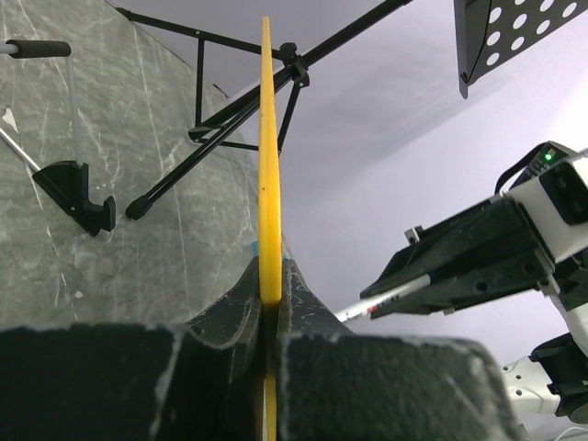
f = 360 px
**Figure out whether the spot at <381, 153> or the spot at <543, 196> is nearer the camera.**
the spot at <543, 196>

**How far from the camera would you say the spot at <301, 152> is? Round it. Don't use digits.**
eighty-nine centimetres

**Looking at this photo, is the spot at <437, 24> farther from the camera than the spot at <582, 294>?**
yep

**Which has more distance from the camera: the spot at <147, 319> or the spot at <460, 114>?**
the spot at <460, 114>

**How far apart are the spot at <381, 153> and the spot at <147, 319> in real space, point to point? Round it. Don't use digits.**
sixty-five centimetres

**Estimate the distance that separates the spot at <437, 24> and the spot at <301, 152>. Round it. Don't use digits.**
forty-two centimetres

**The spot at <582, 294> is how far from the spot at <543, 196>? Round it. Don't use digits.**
sixteen centimetres

